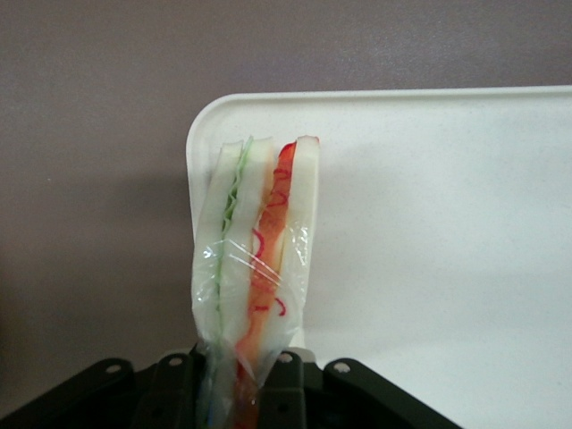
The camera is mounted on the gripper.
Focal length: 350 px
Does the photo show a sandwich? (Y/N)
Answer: Y
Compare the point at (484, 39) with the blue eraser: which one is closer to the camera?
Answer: blue eraser not visible
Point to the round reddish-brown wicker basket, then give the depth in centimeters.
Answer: not visible
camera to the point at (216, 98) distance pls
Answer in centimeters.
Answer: 21.2
